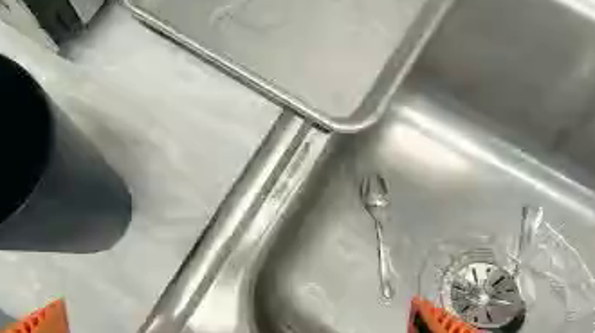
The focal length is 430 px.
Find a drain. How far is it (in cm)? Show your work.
Position in the image: (480, 290)
Opposite edges: (452, 263), (519, 329)
Span in pixels = sqrt((519 - 452)^2 + (329 - 263)^2) = 94 px
Actual span ≈ 11.3 cm
Depth = focal length * actual span / span in pixels = 430 * 11.3 / 94 = 51.7 cm
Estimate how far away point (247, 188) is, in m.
0.358
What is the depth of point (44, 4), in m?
0.292
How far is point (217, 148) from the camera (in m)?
0.365
